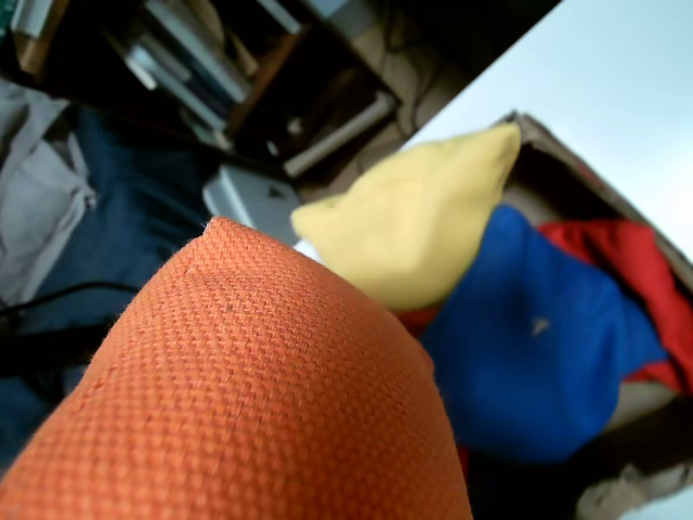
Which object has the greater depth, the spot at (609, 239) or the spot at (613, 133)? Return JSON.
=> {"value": "spot at (613, 133)"}
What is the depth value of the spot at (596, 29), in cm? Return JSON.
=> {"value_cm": 21.4}
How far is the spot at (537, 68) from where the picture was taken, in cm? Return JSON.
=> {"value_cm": 23.1}
